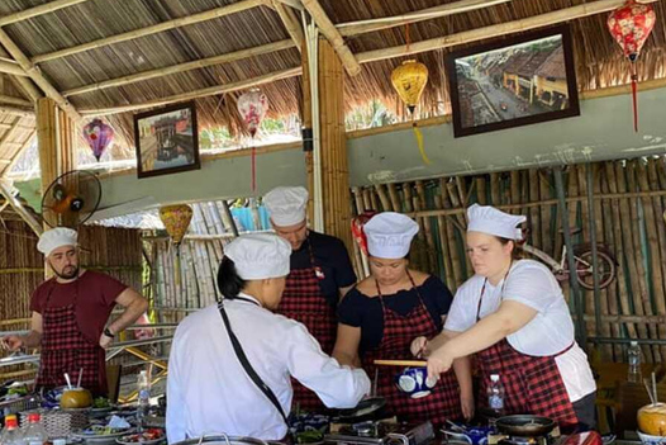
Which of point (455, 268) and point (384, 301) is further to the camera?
point (455, 268)

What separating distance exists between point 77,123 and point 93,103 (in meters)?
0.28

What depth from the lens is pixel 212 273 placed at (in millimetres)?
9520

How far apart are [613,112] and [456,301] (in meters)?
2.31

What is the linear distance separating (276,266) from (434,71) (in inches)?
150

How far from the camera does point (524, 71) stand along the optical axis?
5.13 metres

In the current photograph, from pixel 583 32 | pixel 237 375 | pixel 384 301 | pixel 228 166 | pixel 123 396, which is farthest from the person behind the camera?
pixel 123 396

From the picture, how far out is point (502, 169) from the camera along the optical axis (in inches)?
207

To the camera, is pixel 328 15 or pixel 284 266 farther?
pixel 328 15

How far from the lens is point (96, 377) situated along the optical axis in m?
4.17

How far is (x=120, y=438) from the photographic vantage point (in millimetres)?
3045

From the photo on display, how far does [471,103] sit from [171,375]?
11.3 feet

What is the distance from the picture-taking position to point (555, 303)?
290 centimetres

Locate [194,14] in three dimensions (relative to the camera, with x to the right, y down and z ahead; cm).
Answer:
(-112, -168, 605)

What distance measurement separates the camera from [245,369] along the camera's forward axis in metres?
2.33

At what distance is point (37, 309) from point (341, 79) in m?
2.71

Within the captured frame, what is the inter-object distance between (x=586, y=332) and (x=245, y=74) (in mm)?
3710

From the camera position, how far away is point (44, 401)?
3.65 meters

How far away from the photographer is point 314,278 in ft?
13.6

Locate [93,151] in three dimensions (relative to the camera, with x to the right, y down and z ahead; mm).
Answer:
(-2227, -659, 6998)

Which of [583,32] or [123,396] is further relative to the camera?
[123,396]

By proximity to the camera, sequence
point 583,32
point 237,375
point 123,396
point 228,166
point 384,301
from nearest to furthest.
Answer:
1. point 237,375
2. point 384,301
3. point 583,32
4. point 228,166
5. point 123,396

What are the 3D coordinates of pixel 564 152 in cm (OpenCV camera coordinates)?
(153, -46, 500)
